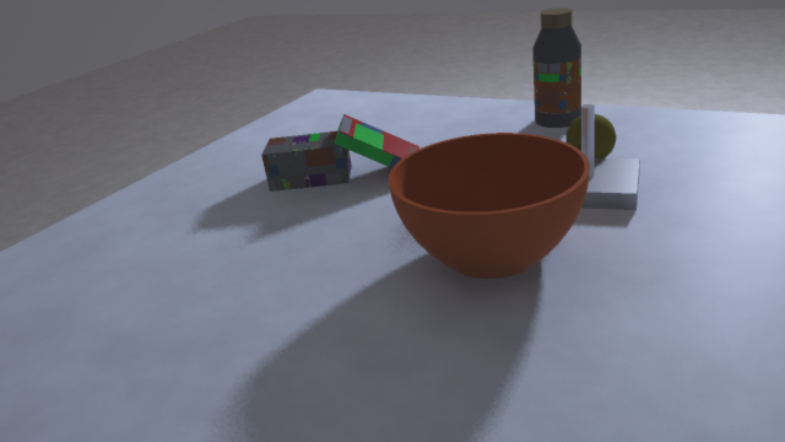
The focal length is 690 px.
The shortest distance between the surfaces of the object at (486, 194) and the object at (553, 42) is 18.7 centimetres.
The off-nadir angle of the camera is 63°.
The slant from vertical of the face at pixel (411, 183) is 15°.
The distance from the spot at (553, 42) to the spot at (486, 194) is 22.0 centimetres.
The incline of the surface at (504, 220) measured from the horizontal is 86°.
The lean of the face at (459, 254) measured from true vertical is 27°.
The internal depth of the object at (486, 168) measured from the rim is 6.0 centimetres.
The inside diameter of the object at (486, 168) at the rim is 12.8 centimetres.
